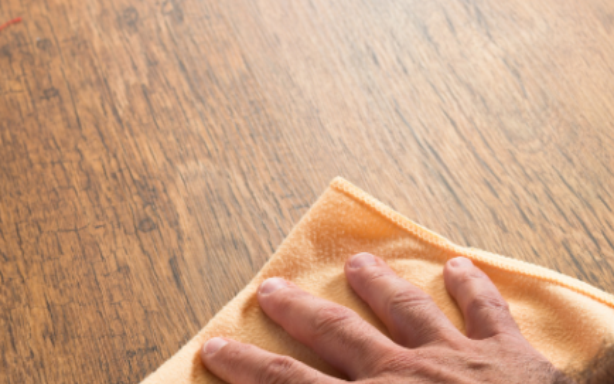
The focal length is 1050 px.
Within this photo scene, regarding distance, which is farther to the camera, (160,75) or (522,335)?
(160,75)

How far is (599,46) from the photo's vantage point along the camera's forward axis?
3.44ft

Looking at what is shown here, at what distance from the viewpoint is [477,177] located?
943mm

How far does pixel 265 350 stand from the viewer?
30.9 inches

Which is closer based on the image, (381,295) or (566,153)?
(381,295)

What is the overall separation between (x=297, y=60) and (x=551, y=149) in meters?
0.26

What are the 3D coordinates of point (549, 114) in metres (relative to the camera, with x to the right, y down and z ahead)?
(0.22, -0.07, 0.99)

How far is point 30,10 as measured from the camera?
1.10 meters

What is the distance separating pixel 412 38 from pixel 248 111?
185 millimetres

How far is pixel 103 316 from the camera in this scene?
0.84 m

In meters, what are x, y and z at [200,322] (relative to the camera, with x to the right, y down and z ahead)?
(-0.09, 0.11, 0.84)

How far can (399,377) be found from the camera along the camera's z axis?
73cm

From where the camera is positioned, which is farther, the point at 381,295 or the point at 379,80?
the point at 379,80

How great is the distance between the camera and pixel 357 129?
3.23ft

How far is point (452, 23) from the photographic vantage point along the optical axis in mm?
1076

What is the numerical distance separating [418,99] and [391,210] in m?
0.18

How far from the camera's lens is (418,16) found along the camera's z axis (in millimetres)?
1085

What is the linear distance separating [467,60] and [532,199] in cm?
18

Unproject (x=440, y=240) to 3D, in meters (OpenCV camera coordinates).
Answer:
(0.10, 0.04, 0.84)

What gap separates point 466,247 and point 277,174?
185 mm

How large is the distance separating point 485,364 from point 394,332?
89 millimetres
